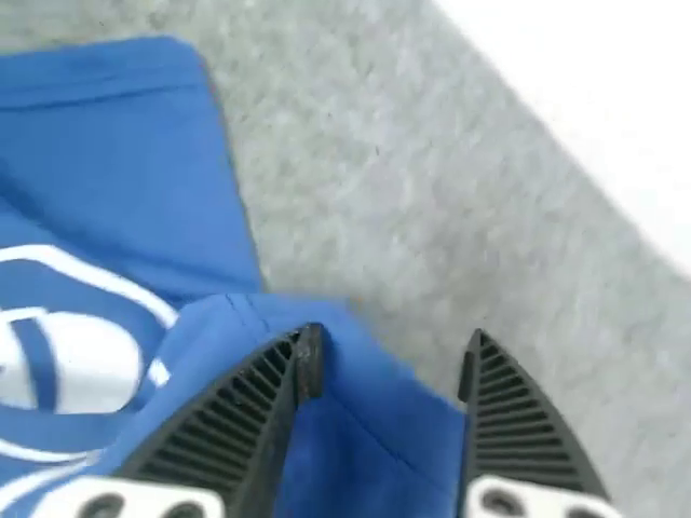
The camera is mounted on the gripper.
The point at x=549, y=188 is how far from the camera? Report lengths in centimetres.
23.6
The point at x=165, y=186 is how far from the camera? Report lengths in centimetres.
18.0
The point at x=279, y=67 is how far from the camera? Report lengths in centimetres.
20.3
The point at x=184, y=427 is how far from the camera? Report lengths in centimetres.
9.1
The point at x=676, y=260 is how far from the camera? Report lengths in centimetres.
25.4
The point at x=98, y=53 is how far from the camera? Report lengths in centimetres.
17.9
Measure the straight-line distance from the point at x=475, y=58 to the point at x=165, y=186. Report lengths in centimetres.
15.6
